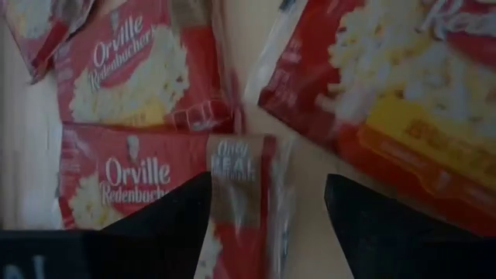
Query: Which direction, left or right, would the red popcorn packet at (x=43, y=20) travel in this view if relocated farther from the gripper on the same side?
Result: Left
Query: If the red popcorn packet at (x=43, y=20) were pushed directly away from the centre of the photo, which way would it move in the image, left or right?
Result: Left
